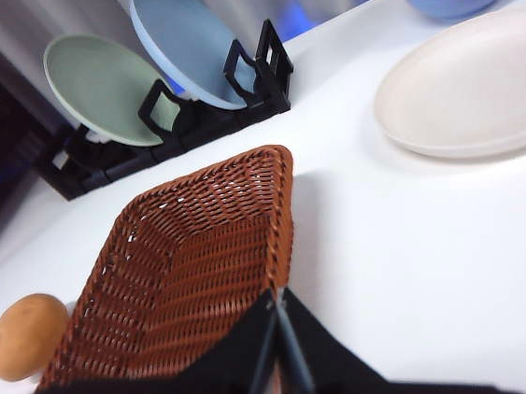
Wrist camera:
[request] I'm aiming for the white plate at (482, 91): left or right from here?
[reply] right
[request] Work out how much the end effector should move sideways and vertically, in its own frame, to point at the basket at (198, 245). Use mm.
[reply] 81 millimetres left / 111 millimetres down
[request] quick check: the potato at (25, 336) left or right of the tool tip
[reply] left
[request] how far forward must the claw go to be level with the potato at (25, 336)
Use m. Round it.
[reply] 0.21 metres
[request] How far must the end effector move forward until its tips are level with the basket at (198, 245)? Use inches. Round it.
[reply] 11 inches
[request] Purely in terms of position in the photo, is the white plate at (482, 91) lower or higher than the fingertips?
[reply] higher
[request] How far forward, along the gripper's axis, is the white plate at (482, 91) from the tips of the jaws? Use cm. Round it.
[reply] 30 centimetres
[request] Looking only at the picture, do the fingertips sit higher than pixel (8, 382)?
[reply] yes
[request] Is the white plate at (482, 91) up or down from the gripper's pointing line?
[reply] up
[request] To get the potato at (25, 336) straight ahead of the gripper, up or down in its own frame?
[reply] down
